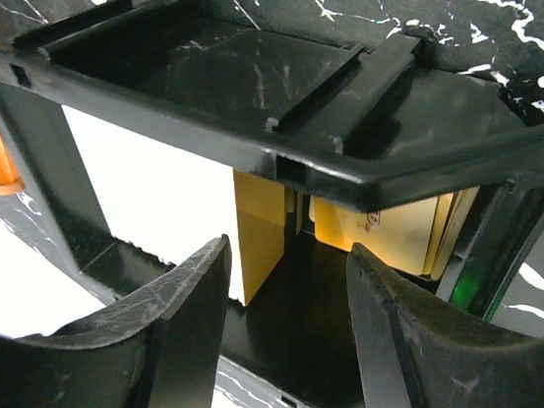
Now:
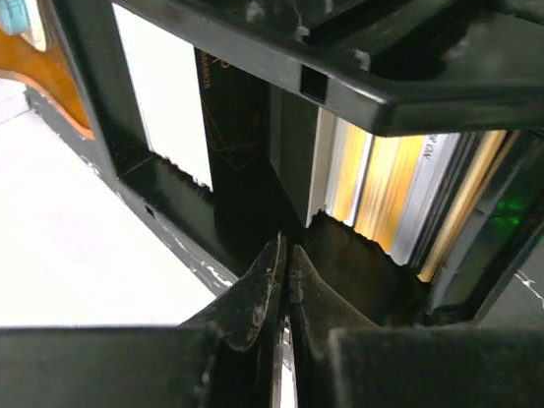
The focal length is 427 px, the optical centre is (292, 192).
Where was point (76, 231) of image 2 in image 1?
out of view
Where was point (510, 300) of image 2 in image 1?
hidden
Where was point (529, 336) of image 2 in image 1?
on the gripper
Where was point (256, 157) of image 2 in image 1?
hidden
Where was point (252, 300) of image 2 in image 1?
on the gripper
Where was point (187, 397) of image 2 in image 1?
on the gripper
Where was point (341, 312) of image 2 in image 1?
on the gripper
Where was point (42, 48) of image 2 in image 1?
out of view
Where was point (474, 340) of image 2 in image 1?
on the gripper
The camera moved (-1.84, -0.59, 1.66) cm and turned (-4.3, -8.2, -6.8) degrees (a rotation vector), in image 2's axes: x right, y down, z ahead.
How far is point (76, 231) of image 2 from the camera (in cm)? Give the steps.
Match in image 1: out of view, so can't triangulate
Estimated depth ~ 52.5 cm
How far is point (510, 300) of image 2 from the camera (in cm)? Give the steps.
Match in image 1: hidden, so can't triangulate
Estimated depth ~ 19.2 cm
